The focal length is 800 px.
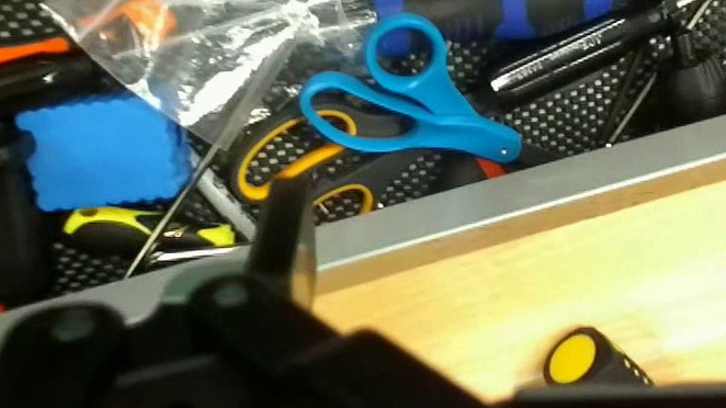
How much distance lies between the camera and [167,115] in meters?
0.38

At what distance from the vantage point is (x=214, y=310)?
0.11 meters

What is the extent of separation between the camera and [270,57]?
1.268ft

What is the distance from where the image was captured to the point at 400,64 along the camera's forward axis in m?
0.42

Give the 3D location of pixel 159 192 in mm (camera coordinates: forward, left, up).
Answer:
(381, 94, 6)

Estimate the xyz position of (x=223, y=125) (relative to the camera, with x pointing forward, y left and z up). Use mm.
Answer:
(386, 66, 37)

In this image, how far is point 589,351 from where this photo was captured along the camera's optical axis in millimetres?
345

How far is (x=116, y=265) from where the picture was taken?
15.66 inches

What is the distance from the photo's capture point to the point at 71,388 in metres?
0.09

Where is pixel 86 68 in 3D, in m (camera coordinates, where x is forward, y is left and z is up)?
(0.371, 0.124, 0.061)

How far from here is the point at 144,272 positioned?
1.261 ft

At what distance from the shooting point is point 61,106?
36.4cm
